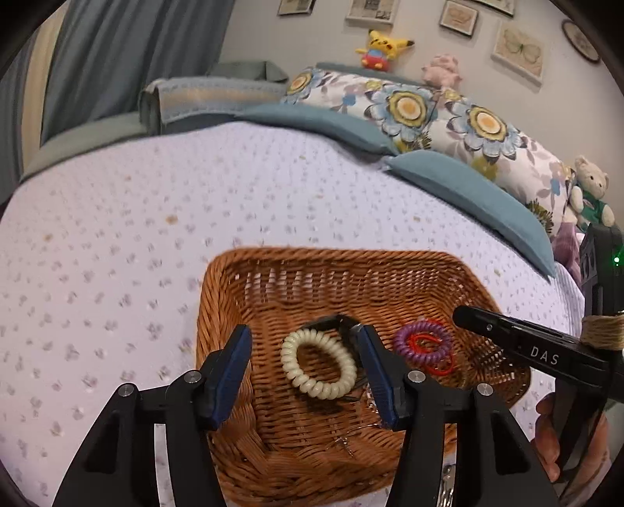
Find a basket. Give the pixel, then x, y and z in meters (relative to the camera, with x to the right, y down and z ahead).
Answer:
[410,268], at (0.113, 0.002, 0.248)

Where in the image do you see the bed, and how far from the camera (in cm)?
[194,218], 31.7 cm

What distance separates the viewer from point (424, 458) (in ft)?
0.134

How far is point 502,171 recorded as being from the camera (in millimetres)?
577

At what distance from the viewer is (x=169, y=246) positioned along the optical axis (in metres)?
0.263

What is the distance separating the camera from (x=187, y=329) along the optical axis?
190 mm

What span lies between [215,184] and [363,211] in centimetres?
30.0

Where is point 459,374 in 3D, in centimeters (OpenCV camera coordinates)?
(15.2, 10.7, 18.7)

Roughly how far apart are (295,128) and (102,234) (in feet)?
2.416

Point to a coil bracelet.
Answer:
(318, 364)

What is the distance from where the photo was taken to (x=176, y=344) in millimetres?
176

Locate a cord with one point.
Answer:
[436,360]

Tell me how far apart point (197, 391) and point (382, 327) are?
0.641 feet

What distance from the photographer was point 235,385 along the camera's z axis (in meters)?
0.085

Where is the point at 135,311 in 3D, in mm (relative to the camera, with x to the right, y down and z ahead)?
(-163, 42, 185)

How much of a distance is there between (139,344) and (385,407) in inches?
7.69

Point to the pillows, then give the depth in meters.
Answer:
(448, 116), 0.666 meters

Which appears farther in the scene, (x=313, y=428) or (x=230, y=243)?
(x=230, y=243)

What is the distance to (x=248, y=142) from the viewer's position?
656mm

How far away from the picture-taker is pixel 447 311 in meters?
0.257

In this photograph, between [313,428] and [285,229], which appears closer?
[313,428]

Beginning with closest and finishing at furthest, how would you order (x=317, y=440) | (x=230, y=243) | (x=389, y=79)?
1. (x=317, y=440)
2. (x=230, y=243)
3. (x=389, y=79)
